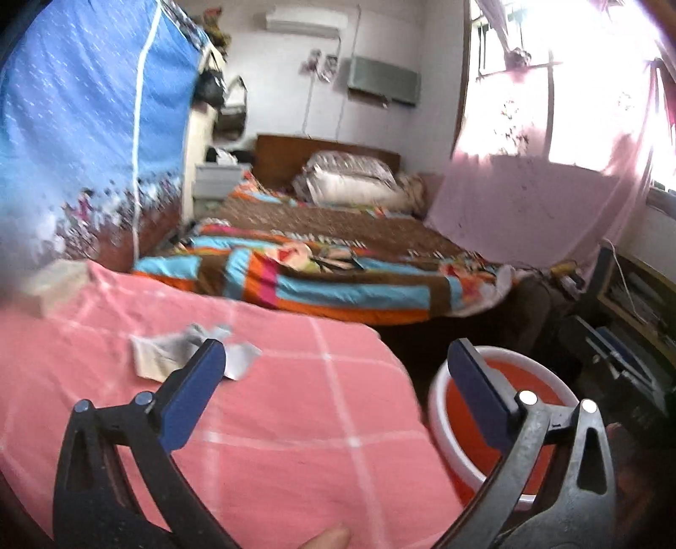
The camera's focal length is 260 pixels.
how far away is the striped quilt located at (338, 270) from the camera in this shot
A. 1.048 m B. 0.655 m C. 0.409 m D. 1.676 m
B
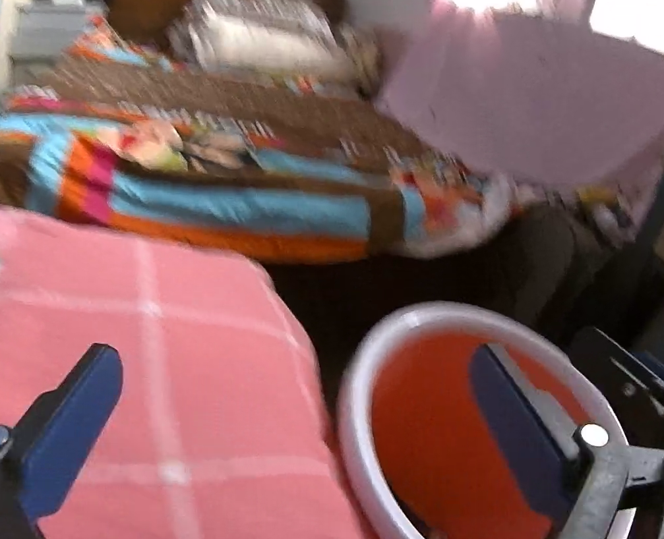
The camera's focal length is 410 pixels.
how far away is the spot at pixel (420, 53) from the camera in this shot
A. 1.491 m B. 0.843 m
A
